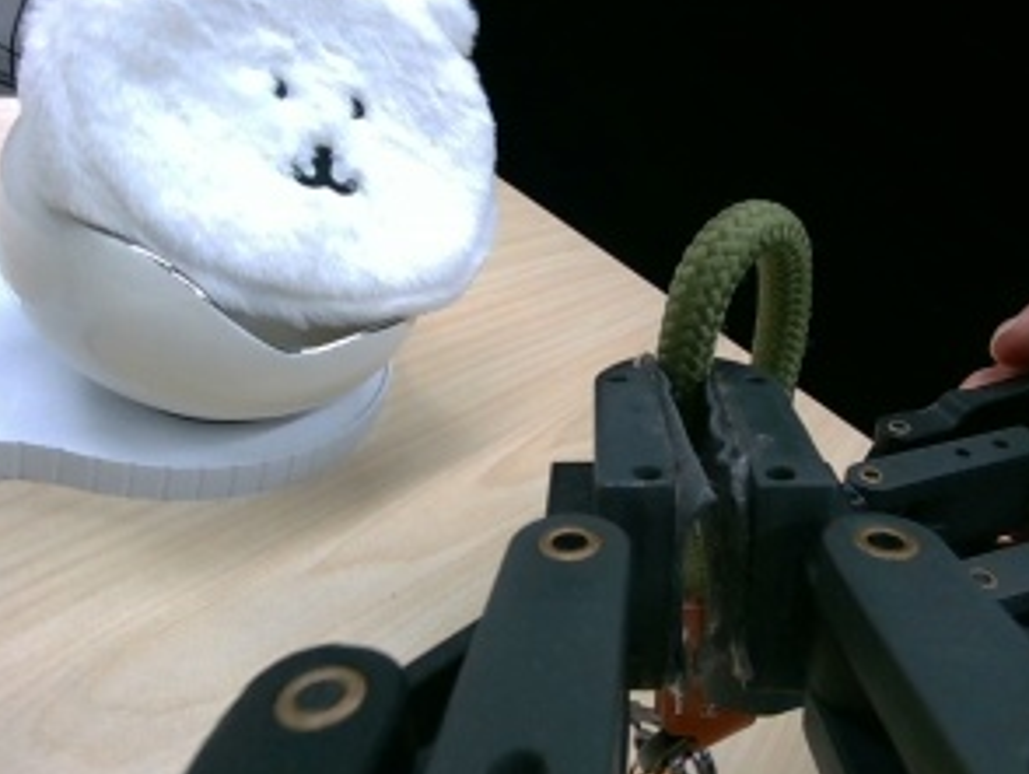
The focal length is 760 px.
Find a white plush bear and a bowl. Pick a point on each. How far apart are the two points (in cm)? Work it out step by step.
White plush bear: at (257, 117), depth ~ 22.9 cm
Bowl: at (208, 362), depth ~ 22.2 cm
Gap across the image ~ 7.5 cm
Depth gap = 22.9 - 22.2 = 0.7 cm
Total distance = sqrt(gap across the image**2 + depth gap**2) = sqrt(7.5**2 + 0.7**2) = 7.5 cm
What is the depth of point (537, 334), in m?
0.441
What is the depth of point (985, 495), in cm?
16.7
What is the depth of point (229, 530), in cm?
25.3
